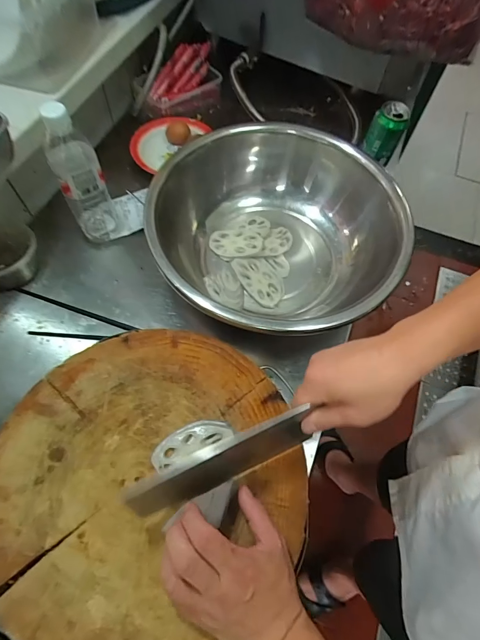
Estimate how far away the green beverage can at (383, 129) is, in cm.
71.1
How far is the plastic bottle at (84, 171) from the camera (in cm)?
55.4
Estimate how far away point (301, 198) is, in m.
0.513
